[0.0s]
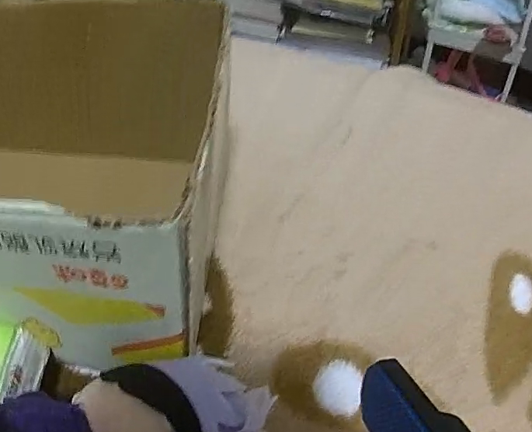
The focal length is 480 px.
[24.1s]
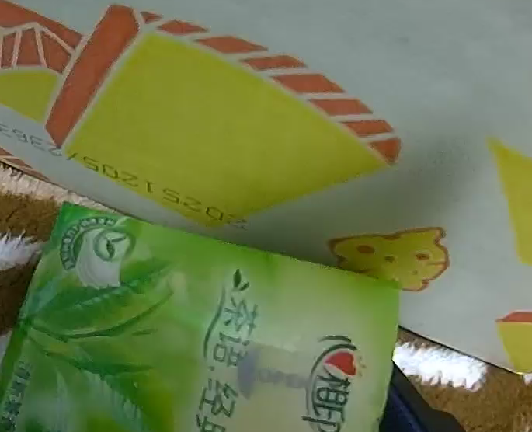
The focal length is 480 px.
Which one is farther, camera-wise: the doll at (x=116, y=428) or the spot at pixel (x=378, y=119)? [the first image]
the spot at pixel (x=378, y=119)

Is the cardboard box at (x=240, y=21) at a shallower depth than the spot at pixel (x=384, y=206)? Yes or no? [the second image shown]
yes

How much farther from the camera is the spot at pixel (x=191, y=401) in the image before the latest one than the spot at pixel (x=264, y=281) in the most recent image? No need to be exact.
0.05 m

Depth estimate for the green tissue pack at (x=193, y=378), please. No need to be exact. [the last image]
about 0.08 m

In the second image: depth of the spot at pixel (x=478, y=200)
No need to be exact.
about 0.08 m

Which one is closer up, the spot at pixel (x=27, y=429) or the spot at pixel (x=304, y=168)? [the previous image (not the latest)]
the spot at pixel (x=27, y=429)

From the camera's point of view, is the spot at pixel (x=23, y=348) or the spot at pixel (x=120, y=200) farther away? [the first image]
the spot at pixel (x=120, y=200)

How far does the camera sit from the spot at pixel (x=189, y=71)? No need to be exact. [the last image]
about 0.07 m

